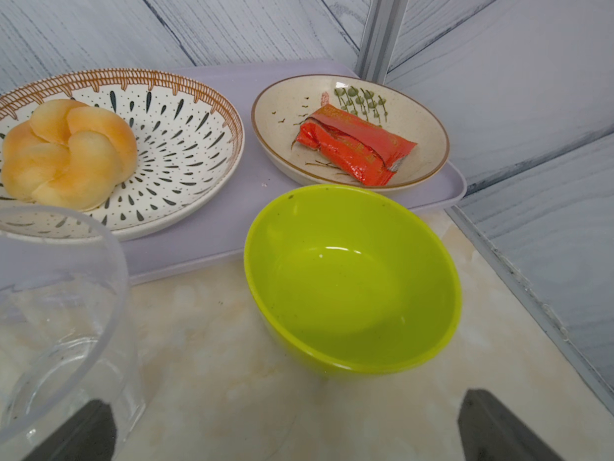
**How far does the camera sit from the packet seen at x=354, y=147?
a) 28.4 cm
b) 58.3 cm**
a

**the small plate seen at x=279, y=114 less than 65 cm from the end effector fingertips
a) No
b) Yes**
b

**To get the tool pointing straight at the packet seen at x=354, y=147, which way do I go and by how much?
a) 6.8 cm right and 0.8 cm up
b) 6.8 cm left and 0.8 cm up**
a

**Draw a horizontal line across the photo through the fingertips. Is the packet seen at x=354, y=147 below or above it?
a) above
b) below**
a

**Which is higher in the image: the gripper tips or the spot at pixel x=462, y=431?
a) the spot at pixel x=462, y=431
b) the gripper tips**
b

